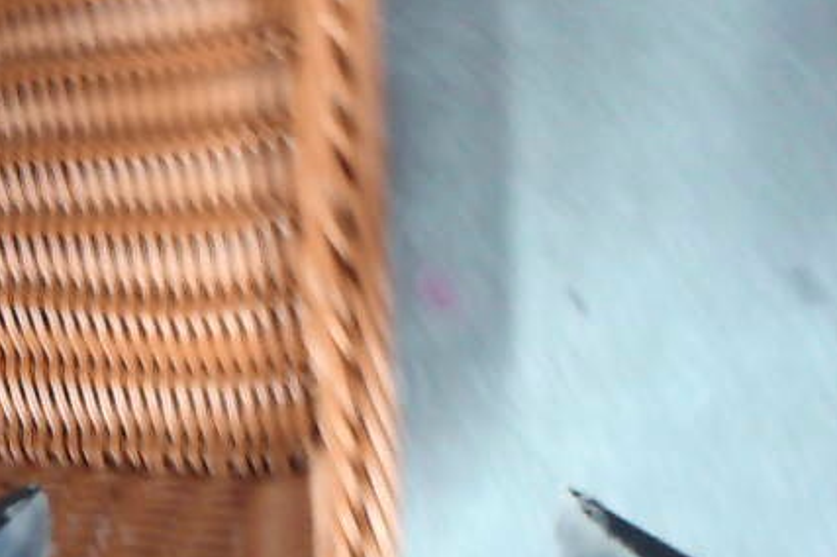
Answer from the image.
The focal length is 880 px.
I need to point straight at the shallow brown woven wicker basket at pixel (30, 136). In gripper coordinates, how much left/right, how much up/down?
8.5cm left, then 3.3cm up.
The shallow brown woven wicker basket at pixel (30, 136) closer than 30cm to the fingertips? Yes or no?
Yes.
